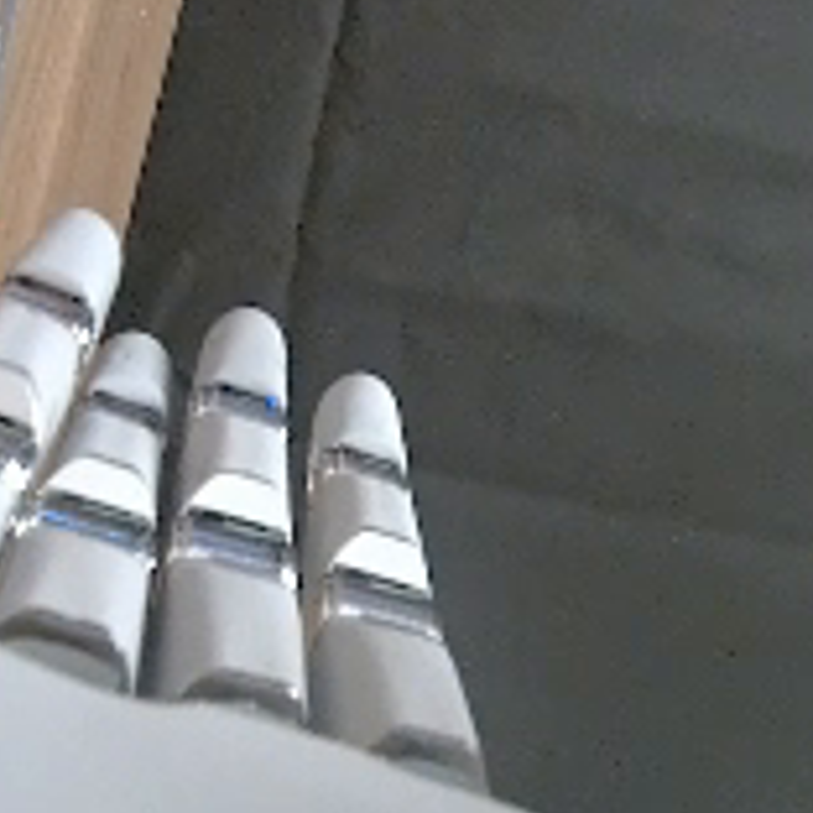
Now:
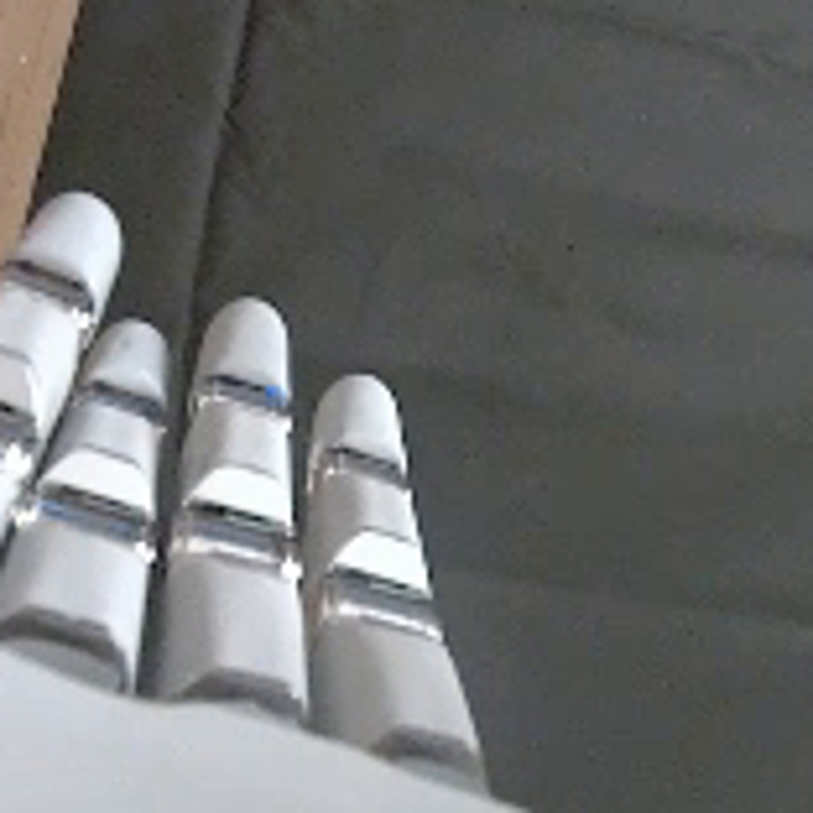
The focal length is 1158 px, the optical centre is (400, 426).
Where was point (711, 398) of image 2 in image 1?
[803, 339]
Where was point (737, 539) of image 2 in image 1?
out of view
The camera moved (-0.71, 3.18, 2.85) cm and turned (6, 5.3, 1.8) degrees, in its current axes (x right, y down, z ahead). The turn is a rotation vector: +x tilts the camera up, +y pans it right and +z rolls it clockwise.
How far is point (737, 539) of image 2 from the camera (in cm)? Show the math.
In image 1: out of view, so can't triangulate
Depth by eye ≈ 64.3 cm
